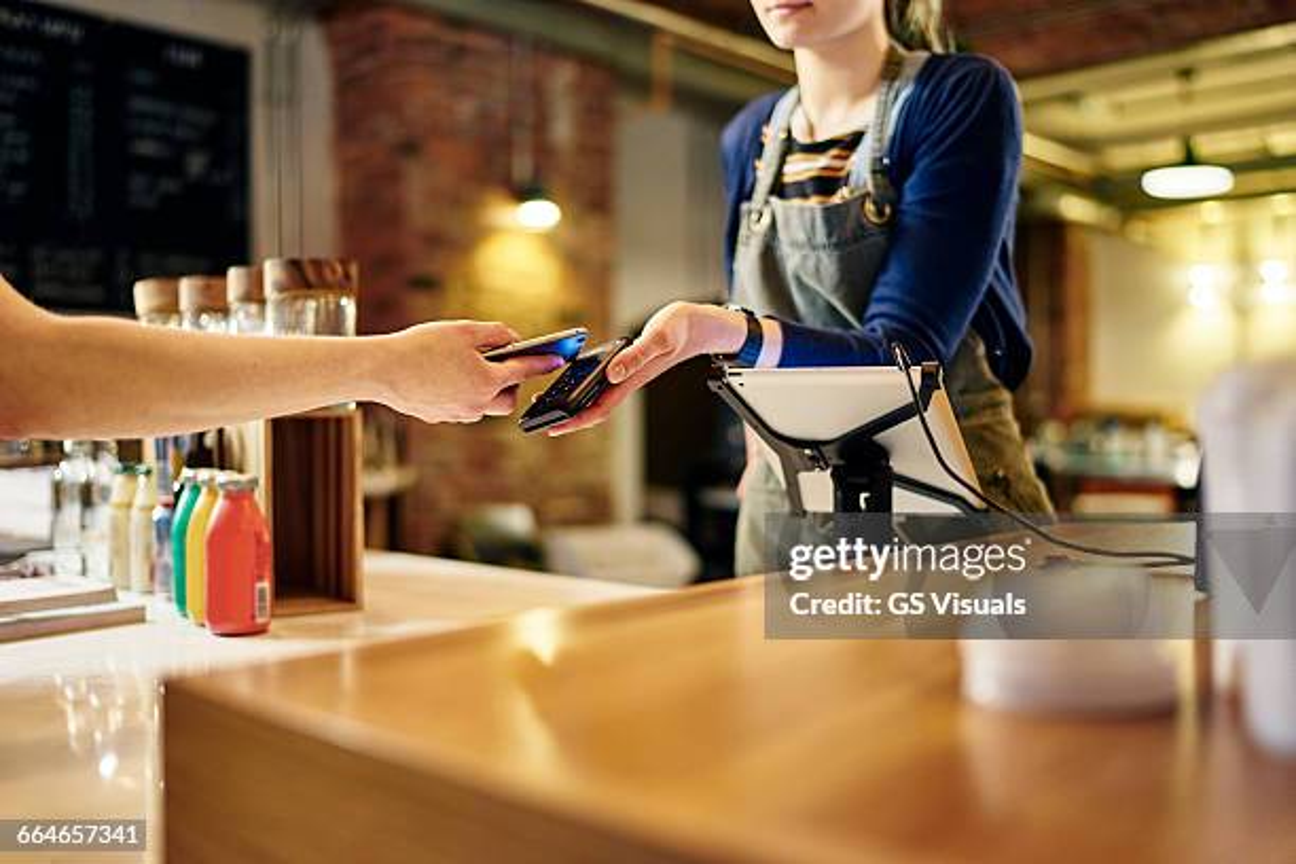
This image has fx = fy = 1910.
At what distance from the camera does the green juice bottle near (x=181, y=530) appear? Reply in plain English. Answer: I'd estimate 2.02 metres.
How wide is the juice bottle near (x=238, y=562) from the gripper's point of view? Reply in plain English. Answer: It measures about 0.06 metres.
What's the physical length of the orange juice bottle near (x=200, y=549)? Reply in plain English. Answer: It comes to about 0.15 metres.
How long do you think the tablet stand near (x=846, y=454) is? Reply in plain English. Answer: I'd guess 0.25 metres.
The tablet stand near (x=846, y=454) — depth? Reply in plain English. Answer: I'd estimate 1.60 metres.
